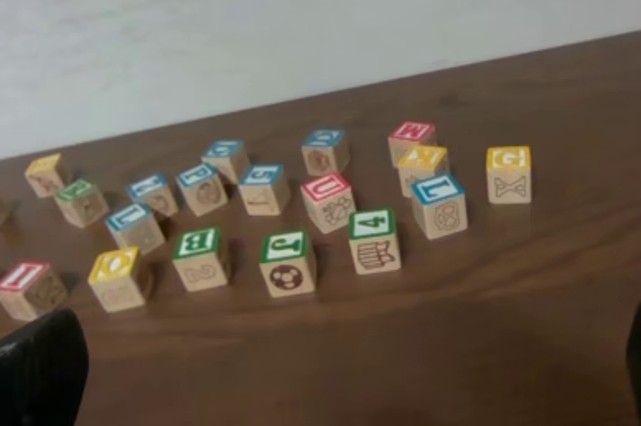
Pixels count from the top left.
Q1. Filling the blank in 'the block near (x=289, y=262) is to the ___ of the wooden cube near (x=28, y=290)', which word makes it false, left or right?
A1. left

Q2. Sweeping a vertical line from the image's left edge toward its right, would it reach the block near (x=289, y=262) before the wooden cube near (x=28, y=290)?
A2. no

